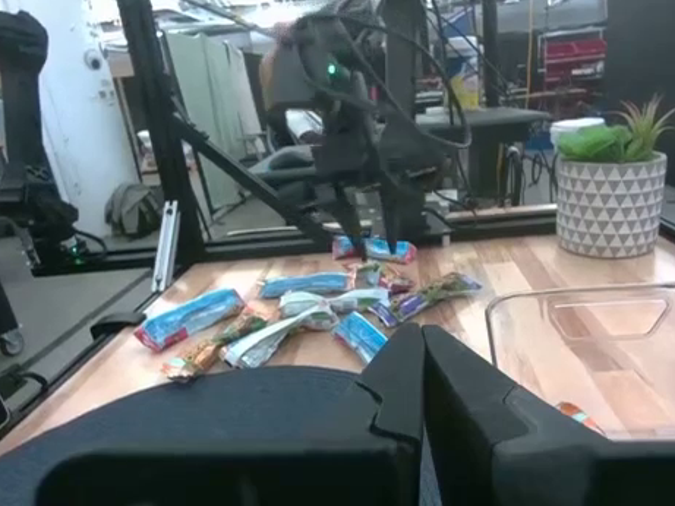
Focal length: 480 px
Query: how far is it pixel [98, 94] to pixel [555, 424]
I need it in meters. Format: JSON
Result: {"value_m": 4.341}
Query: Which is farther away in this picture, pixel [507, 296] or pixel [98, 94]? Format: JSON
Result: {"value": "pixel [98, 94]"}
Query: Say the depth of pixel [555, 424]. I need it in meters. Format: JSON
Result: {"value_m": 0.059}
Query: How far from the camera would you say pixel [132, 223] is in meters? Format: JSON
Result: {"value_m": 3.858}
